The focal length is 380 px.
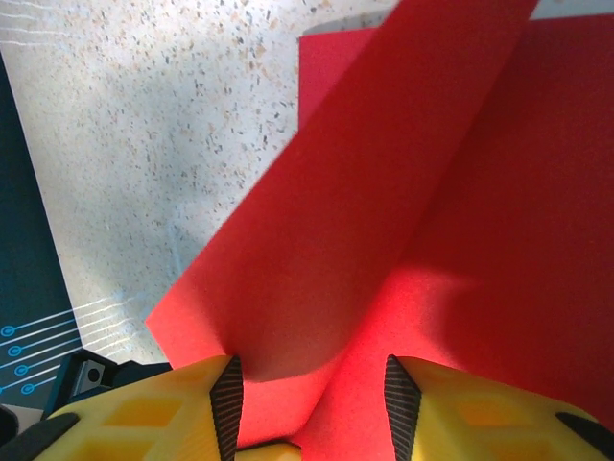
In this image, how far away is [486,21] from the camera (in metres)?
0.066

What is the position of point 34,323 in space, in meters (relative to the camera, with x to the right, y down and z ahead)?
(-0.443, 0.143, 0.599)

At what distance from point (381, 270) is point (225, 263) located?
0.039m

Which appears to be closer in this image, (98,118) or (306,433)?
(306,433)

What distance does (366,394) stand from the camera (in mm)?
123

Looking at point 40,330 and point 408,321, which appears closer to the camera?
point 408,321

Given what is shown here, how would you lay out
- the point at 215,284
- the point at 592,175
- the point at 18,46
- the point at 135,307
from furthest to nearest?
1. the point at 18,46
2. the point at 135,307
3. the point at 215,284
4. the point at 592,175

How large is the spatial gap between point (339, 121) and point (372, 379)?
3.25 inches

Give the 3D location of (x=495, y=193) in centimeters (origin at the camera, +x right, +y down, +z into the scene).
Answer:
(3.9, -0.9, 7.8)

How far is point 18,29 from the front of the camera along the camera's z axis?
38.5cm

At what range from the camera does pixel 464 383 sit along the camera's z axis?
7.2 cm

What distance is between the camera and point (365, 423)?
127 mm

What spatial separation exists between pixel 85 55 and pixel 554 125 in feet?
0.935

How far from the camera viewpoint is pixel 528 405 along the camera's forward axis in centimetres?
6.4

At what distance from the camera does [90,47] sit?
0.782 ft

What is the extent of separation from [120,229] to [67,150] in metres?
0.135

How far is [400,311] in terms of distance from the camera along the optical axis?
10.4cm
